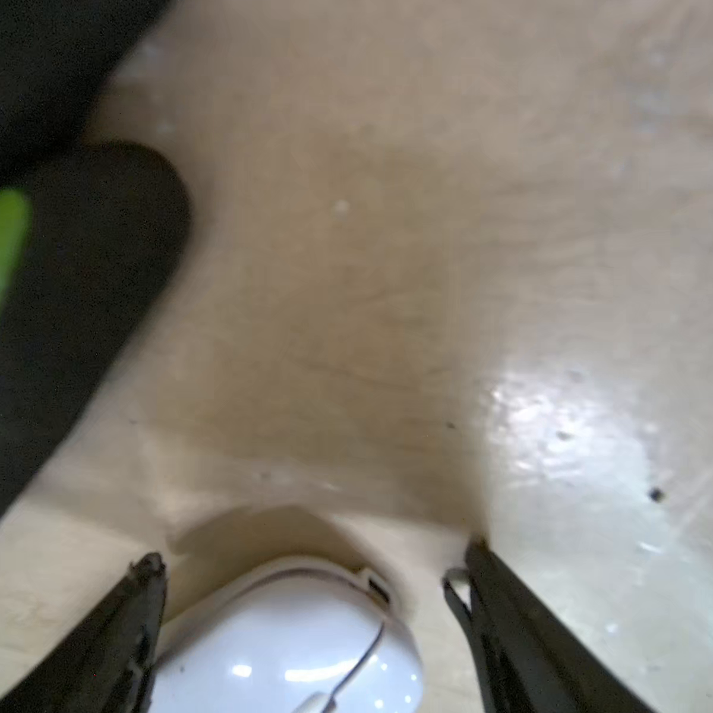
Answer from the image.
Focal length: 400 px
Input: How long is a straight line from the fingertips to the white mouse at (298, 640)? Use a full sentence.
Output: The straight-line distance between the gripper tips and the white mouse at (298, 640) is 1.6 centimetres.
